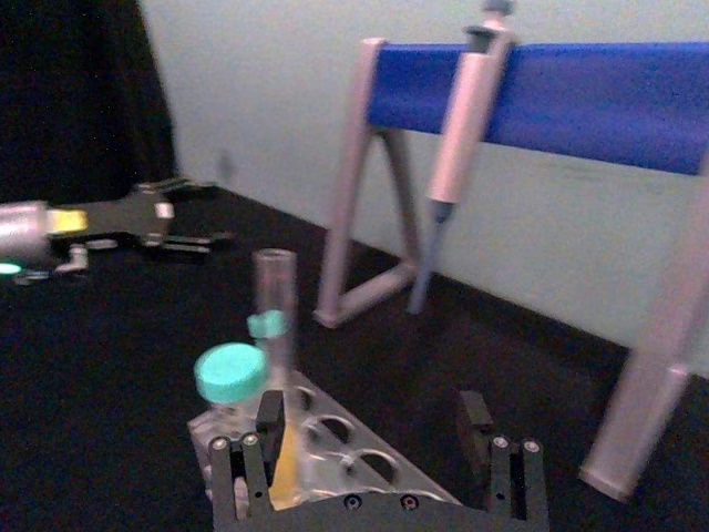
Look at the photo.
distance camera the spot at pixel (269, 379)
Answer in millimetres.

239 mm.

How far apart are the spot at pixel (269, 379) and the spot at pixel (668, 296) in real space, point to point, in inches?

9.1 in.

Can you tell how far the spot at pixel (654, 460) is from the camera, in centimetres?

30.8 cm.

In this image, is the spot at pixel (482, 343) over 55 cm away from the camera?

No.

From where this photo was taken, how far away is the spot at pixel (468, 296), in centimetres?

50.2 cm.

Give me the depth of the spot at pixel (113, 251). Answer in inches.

15.1 in.

